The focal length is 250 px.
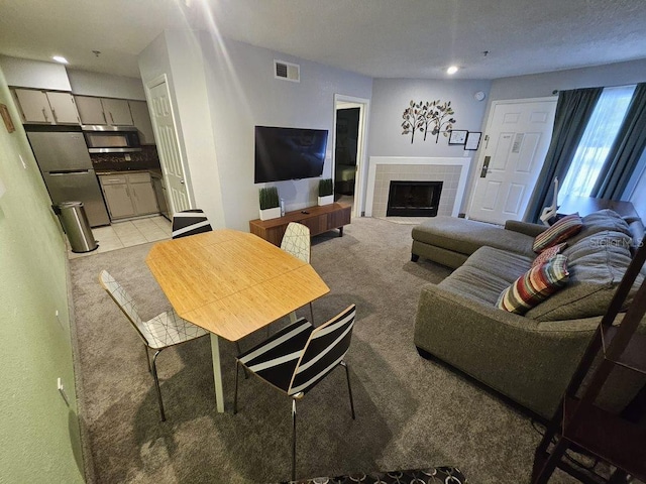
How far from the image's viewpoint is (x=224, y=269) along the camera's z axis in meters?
1.64

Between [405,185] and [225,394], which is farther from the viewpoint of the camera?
[405,185]

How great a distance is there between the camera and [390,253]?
3.53m

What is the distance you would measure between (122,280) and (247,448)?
2.41m

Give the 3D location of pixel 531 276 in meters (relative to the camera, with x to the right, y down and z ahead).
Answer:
(1.24, 0.21, 1.48)

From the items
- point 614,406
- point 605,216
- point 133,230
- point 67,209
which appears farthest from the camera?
point 133,230

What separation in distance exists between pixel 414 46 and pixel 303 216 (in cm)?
236

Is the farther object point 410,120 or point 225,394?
point 410,120

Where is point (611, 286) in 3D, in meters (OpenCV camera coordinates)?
(1.36, 0.21, 1.18)

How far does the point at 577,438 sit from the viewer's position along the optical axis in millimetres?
927

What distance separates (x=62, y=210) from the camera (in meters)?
3.18

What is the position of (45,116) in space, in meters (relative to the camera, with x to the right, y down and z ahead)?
(-4.12, -1.87, 3.71)

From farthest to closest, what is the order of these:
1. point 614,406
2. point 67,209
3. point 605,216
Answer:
point 67,209 > point 605,216 > point 614,406

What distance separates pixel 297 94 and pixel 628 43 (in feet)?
11.7

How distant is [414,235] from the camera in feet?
10.3

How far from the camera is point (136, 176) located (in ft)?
14.8

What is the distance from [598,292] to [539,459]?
2.76ft

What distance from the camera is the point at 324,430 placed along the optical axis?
1.39 m

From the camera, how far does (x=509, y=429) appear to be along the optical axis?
4.65ft

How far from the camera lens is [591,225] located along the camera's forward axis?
2080 mm

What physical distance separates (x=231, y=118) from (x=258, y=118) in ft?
1.19

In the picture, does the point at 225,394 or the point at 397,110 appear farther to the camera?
the point at 397,110

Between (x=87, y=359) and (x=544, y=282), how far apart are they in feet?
9.96
